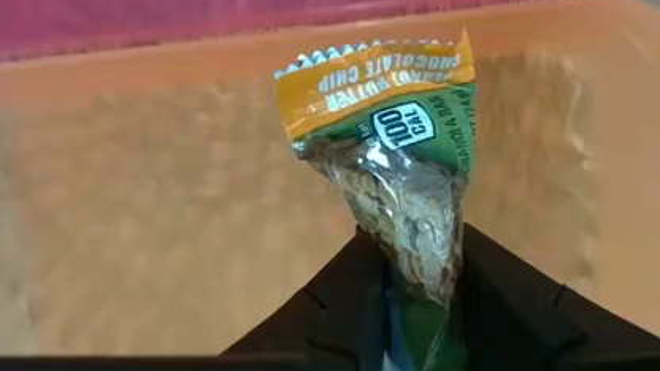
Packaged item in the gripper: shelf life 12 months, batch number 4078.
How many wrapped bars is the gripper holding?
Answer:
The gripper is holding one wrapped bar.
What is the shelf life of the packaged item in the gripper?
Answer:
12 months
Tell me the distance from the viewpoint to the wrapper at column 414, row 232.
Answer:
The range from the camera to the wrapper at column 414, row 232 is 8.6cm.
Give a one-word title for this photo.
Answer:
Snack
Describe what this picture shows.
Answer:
A dark gripper holds a snack in a green and orange wrapper with a clear section, above a blurry tan and orange background.
